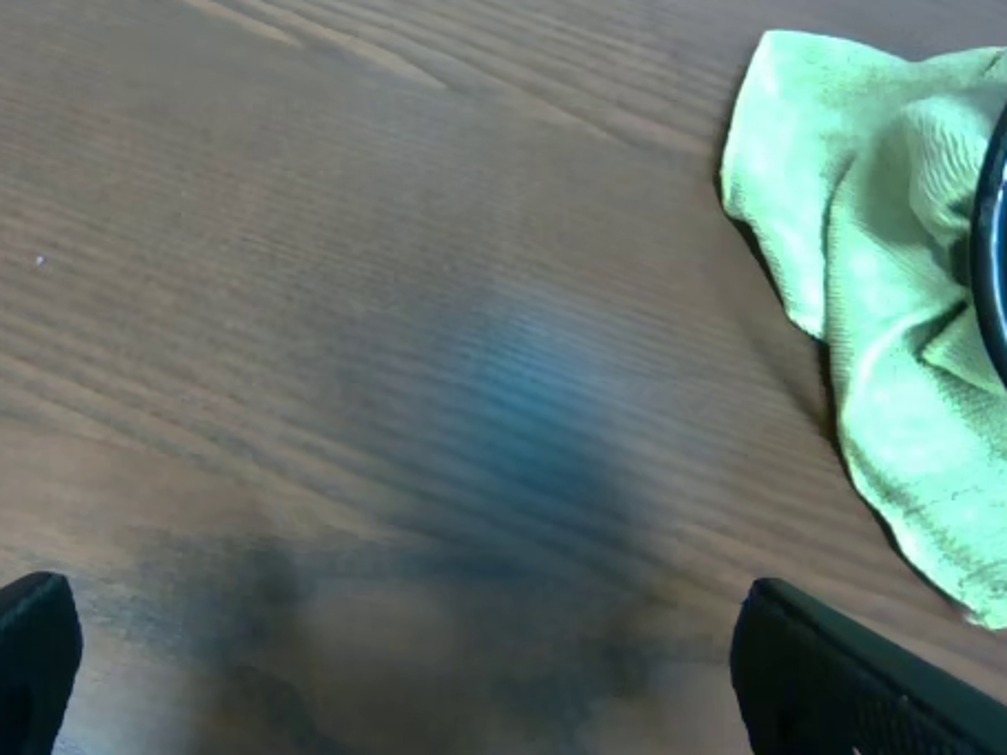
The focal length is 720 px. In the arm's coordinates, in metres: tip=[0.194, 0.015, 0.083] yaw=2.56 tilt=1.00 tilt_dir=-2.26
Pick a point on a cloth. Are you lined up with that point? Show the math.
Cloth: pixel (948, 466)
Spot straight below the gripper: (331, 691)
Error right in the picture ≈ 0.195 m
Error up in the picture ≈ 0.069 m
Picture right, in the arm's axes = (cos(yaw), sin(yaw)) = (cos(2.56), sin(2.56)) = (-0.836, 0.549)
Picture up, in the arm's axes = (-sin(yaw), cos(yaw)) = (-0.549, -0.836)
Move = error right × picture right + error up × picture up = 0.195 × (-0.836, 0.549) + 0.069 × (-0.549, -0.836) = (-0.201, 0.049) m
Target = tip + move = (0.194, 0.015) + (-0.201, 0.049) = (-0.007, 0.064) m
Length of the move = √((-0.201)² + 0.049²) = 0.207 m
Lined up (within 0.02 m)? 0.207 ≥ 0.02, so no
